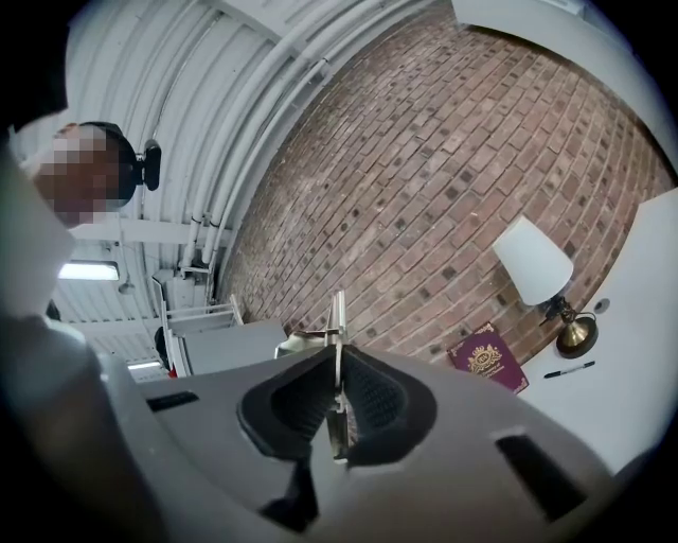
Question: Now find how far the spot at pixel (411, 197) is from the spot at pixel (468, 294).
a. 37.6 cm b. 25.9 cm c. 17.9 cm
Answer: a

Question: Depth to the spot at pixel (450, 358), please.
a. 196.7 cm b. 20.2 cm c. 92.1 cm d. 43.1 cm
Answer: d

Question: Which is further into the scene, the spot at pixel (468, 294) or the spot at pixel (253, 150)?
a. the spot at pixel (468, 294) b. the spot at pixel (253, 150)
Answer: b

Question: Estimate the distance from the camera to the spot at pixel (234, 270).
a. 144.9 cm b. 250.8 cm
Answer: a

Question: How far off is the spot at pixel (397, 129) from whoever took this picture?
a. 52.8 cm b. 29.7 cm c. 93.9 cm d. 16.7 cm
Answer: a

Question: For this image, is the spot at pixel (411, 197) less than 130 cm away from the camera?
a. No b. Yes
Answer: b

